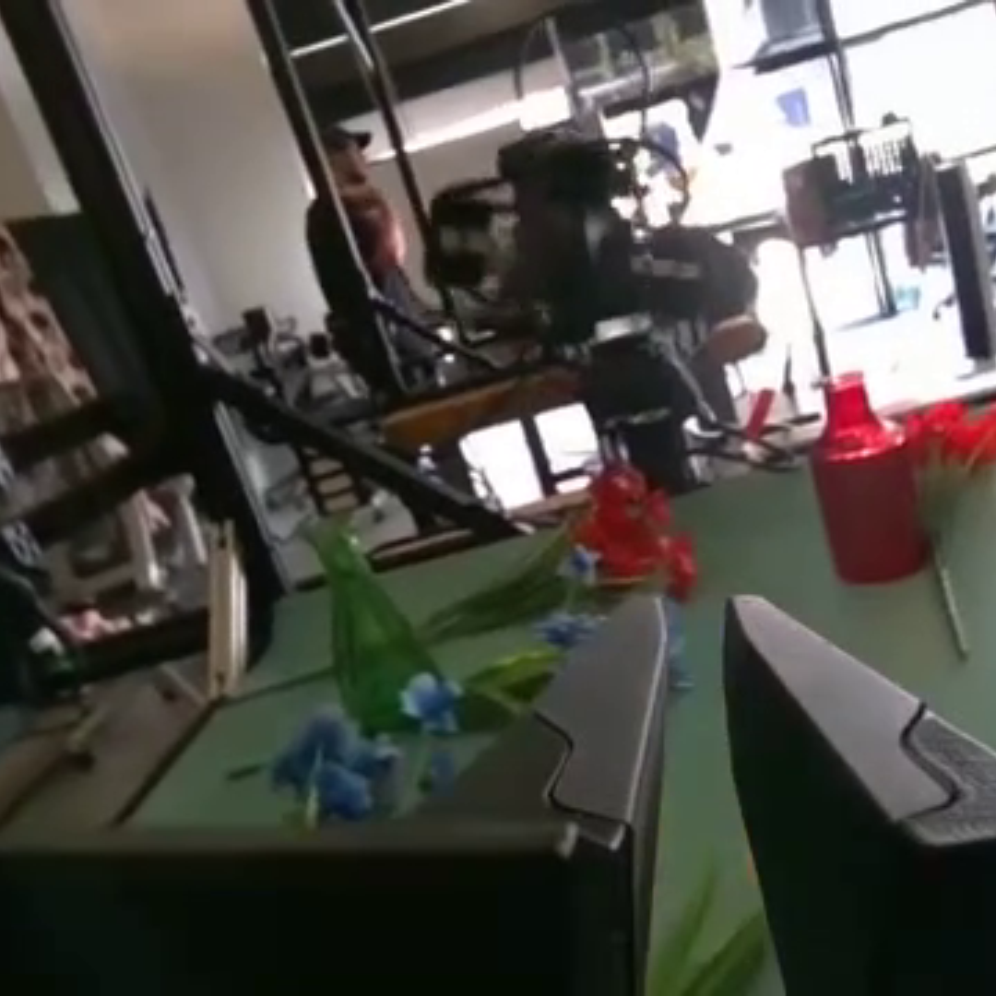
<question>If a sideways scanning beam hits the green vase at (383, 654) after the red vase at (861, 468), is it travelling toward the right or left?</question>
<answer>Left</answer>
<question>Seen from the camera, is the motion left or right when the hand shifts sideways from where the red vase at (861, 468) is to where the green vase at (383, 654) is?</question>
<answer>Left</answer>
